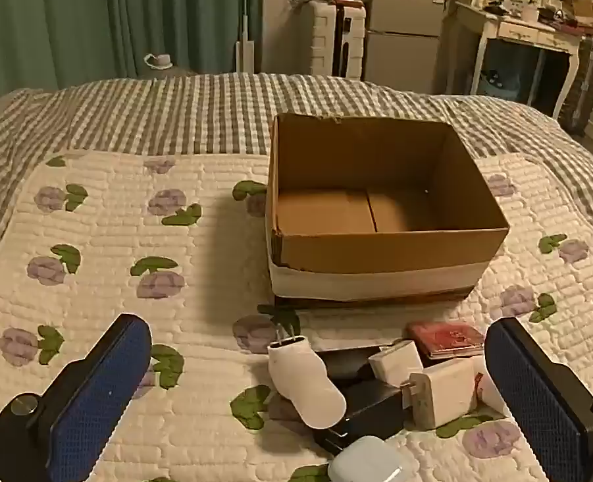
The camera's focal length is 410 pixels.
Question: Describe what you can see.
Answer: An open cardboard box sits on a bed with a flowered quilt, with a pile of chargers and other small items in front of it between two blue-padded gripper fingers.

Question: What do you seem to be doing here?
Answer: I seem to be packing the small items on the bed into the empty box.

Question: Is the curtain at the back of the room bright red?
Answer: No, it's green.

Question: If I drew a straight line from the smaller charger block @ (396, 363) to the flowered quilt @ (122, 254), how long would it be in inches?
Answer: 12.3 inches.

